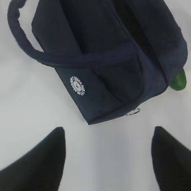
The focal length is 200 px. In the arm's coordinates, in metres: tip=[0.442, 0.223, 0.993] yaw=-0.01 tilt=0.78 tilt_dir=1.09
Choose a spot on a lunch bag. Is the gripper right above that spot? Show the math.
Lunch bag: at (105, 52)
Going straight down, the gripper lands at: (49, 149)
Gap right in the picture ~ 0.016 m
Gap up in the picture ~ 0.091 m
Picture right, in the arm's axes = (cos(yaw), sin(yaw)) = (cos(-0.01), sin(-0.01)) = (1.000, -0.010)
Picture up, in the arm's axes = (-sin(yaw), cos(yaw)) = (0.010, 1.000)
Move = gap right * picture right + gap up * picture up = 0.016 * (1.000, -0.010) + 0.091 * (0.010, 1.000) = (0.017, 0.091) m
Goal = tip + move = (0.442, 0.223) + (0.017, 0.091) = (0.459, 0.314) m
Length of the move = sqrt(0.017**2 + 0.091**2) = 0.093 m
Lined up (within 0.02 m)? 0.093 >= 0.02, so no
